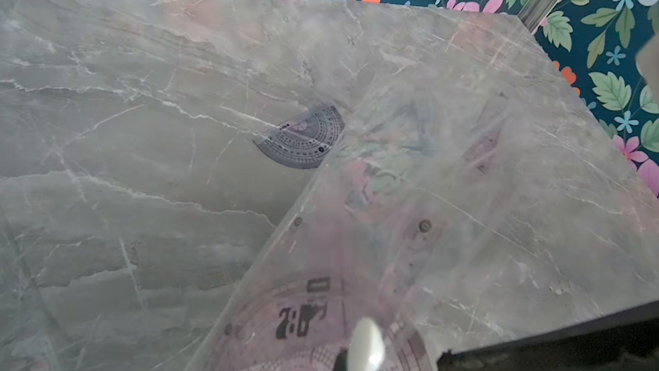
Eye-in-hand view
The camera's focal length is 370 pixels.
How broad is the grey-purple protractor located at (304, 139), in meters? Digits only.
0.054
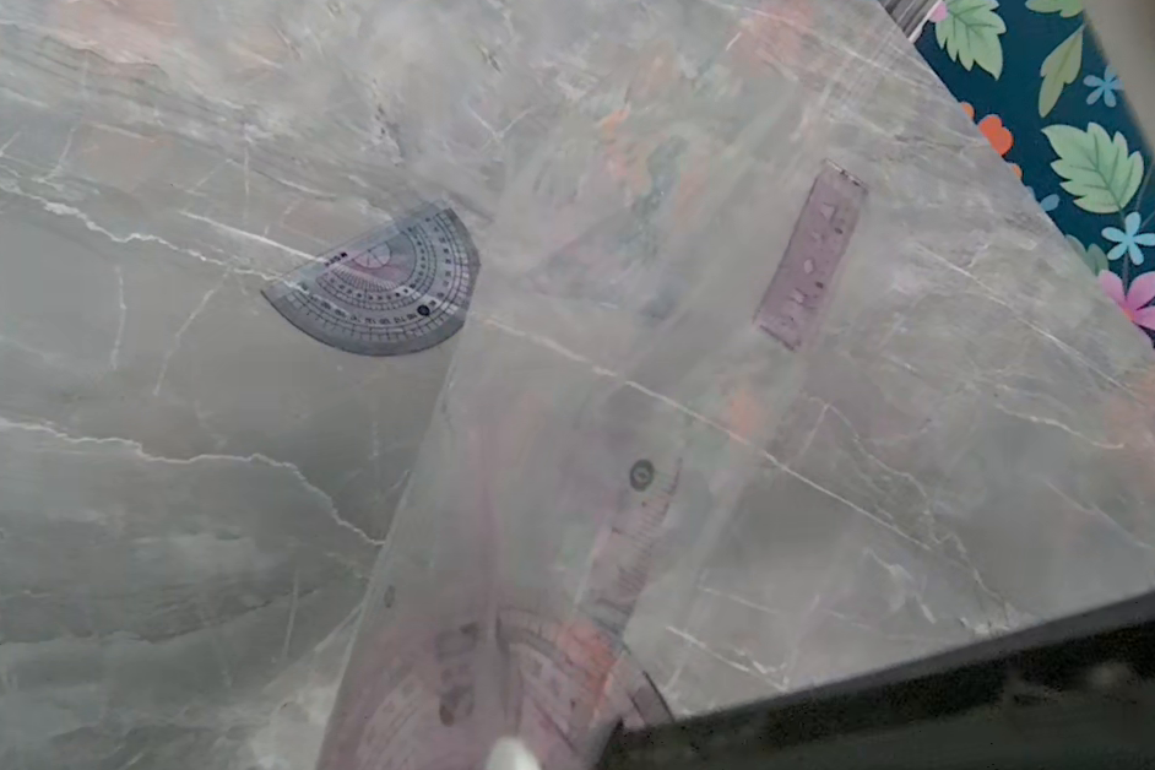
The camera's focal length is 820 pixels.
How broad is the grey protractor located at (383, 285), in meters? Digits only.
0.054
